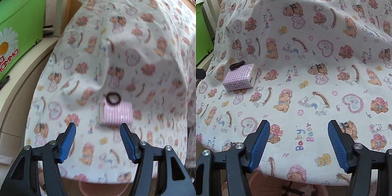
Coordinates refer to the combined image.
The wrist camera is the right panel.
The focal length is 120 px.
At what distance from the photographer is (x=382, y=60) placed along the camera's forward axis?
208mm

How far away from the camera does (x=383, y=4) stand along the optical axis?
0.603 ft

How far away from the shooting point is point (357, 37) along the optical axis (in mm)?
188

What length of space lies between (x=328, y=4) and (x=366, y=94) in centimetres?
17.5

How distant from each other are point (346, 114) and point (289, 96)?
98mm

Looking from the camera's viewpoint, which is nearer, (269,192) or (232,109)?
(232,109)

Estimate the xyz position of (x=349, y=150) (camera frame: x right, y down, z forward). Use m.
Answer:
(0.036, 0.036, 0.070)

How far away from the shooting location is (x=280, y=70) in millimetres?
253

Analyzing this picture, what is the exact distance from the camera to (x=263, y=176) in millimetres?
339

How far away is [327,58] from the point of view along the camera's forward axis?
0.23 meters

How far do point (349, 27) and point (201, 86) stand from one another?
1.267 ft

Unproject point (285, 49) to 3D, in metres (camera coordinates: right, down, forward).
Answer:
(-0.019, -0.099, 0.233)

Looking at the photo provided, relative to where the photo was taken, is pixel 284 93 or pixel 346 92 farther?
pixel 284 93

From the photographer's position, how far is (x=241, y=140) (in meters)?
0.17

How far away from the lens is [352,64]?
213mm

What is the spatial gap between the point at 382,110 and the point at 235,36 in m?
0.35

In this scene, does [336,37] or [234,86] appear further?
[234,86]
